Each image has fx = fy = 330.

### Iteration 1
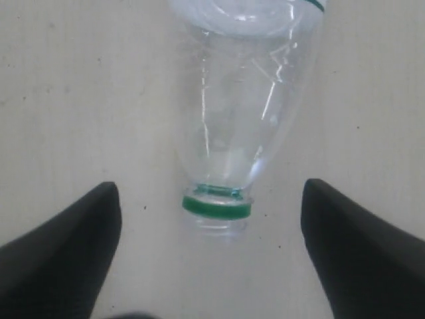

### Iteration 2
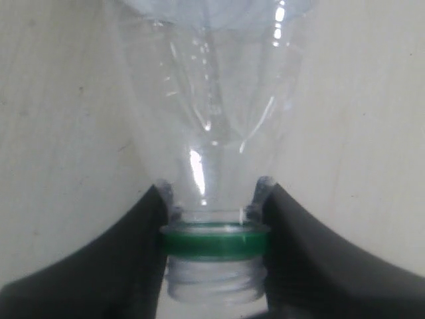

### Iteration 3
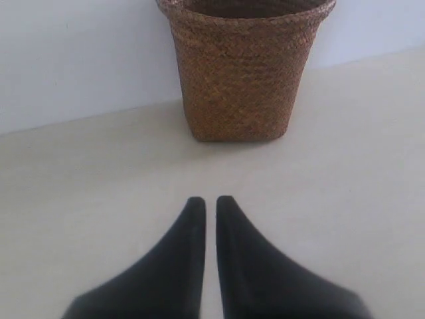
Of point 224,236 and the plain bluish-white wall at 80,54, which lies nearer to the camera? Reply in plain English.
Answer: Point 224,236 is in front.
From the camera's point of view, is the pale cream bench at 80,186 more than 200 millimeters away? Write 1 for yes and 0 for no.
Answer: 1
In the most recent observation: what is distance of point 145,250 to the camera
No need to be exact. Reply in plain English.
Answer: Roughly 408 millimeters.
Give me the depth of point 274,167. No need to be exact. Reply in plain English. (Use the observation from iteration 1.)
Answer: 178 millimeters, roughly.
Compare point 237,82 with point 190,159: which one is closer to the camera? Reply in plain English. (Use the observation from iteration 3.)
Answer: The closer one is point 237,82.
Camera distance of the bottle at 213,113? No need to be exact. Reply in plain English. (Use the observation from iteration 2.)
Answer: Roughly 135 millimeters.
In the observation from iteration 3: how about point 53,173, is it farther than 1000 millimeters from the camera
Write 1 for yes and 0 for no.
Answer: 0
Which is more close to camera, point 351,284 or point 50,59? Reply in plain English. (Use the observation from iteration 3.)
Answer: Point 351,284 is nearer the lens.
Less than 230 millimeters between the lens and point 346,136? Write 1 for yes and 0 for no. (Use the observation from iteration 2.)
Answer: 1
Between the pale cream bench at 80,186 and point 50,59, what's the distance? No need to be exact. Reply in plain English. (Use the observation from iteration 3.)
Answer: ~221 millimeters
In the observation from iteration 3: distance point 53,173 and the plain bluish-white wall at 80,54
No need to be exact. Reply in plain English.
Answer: Somewhere around 203 millimeters.
